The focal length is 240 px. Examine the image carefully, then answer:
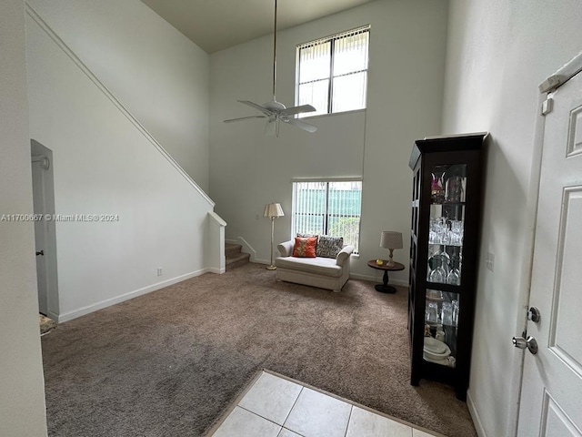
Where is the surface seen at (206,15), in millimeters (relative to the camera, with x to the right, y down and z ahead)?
(-1791, -4308, 5098)

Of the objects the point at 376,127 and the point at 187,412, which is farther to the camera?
the point at 376,127

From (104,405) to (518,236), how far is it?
2.93 meters

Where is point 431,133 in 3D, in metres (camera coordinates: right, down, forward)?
(2.49, -1.51, 4.25)

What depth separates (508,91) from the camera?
1460mm

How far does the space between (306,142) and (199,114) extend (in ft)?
10.4

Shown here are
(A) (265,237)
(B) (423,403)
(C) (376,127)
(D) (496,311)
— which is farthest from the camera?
(A) (265,237)

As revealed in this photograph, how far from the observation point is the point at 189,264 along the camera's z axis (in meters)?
4.61

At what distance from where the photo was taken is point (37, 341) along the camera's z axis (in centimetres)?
92

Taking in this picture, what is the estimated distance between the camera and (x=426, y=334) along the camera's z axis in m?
2.11

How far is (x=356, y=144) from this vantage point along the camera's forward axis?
15.7ft

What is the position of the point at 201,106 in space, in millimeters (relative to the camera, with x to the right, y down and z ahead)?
(-2385, -2966, 6375)

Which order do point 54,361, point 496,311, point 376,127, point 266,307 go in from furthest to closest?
point 376,127
point 266,307
point 54,361
point 496,311

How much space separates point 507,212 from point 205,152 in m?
6.50

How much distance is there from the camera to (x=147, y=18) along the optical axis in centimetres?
502

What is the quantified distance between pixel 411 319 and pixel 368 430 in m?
1.17

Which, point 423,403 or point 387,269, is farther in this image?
point 387,269

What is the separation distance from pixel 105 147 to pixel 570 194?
4333 millimetres

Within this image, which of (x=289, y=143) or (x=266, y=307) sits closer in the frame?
(x=266, y=307)

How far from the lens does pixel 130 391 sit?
6.23 ft

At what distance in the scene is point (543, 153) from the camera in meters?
1.09

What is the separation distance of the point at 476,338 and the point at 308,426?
137cm

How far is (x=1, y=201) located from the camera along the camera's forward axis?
80 centimetres
